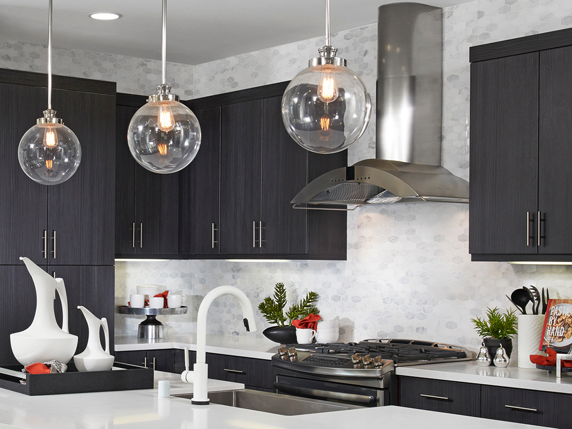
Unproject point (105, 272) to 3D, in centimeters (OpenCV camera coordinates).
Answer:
(-112, 36, 489)

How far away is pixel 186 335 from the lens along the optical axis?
5634 millimetres

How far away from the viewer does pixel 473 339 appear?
4103 millimetres

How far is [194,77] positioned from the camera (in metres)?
5.90

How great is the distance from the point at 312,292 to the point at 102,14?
6.93ft

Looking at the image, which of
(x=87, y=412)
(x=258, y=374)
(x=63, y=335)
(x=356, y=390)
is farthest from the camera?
(x=258, y=374)

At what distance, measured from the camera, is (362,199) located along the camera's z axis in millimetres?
4404

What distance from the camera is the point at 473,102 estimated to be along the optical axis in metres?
3.79

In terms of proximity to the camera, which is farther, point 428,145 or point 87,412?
point 428,145

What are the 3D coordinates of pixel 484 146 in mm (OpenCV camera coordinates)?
(951, -327, 3736)

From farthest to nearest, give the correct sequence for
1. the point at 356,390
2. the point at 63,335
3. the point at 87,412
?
1. the point at 356,390
2. the point at 63,335
3. the point at 87,412

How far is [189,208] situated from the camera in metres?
5.44

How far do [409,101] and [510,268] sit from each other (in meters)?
1.04

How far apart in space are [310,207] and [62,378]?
7.13 ft

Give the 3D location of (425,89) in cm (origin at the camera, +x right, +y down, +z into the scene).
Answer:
(76, -68, 426)

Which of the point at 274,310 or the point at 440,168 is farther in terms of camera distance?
the point at 274,310

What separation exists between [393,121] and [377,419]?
2287 millimetres

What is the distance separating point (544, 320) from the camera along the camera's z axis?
11.9 feet

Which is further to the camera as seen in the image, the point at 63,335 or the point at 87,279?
the point at 87,279

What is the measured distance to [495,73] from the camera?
3.72 metres

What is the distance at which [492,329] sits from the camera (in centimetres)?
381

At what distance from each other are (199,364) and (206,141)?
2.99 meters

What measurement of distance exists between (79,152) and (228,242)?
2174 mm
